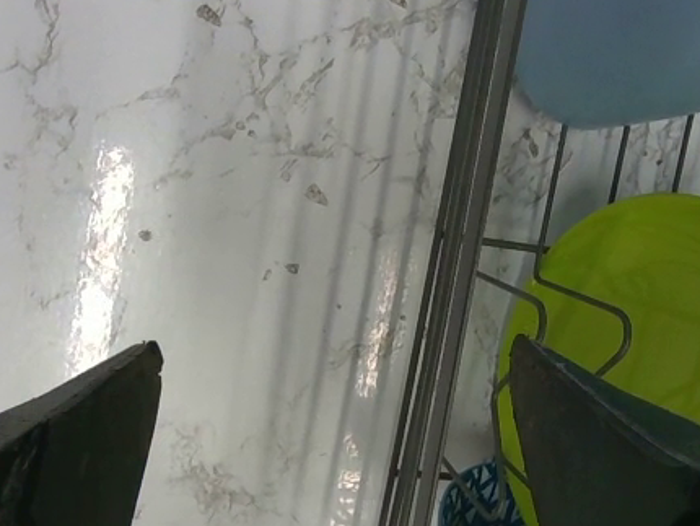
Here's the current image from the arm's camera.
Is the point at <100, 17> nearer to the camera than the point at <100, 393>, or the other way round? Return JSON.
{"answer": "point at <100, 393>"}
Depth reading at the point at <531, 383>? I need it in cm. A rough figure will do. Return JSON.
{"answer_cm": 13}
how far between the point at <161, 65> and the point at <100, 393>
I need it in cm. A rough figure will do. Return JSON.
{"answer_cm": 18}
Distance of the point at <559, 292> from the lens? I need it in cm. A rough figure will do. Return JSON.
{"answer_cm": 28}
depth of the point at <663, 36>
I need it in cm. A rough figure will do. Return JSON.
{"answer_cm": 19}
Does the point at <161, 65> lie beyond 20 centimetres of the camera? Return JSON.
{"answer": true}
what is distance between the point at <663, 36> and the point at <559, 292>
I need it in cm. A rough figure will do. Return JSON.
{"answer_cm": 12}
